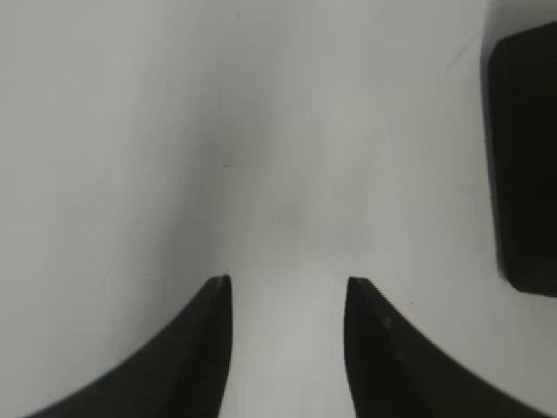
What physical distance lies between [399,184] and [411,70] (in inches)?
2.83

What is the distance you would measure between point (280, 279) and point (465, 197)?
0.425 feet

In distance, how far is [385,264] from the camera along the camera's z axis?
27.7cm

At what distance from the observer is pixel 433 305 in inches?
10.98

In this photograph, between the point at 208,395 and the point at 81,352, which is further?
the point at 81,352

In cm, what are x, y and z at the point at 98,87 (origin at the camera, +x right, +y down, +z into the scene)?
(-11.2, -6.7, 27.0)

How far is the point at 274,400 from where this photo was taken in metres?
0.280

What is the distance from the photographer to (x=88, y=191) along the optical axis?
0.892 ft

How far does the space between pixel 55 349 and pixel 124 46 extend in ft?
0.646

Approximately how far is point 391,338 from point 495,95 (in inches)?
8.72

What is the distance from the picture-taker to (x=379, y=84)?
272 mm

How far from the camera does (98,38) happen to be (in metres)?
0.269

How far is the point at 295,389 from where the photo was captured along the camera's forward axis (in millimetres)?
280

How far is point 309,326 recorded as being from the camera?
278mm

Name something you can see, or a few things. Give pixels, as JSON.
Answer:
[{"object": "bag", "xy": [526, 156]}]

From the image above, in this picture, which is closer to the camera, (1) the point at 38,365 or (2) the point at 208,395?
(2) the point at 208,395

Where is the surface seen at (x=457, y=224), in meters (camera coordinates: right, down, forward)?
(0.115, 0.019, 0.277)

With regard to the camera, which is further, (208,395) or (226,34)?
(226,34)
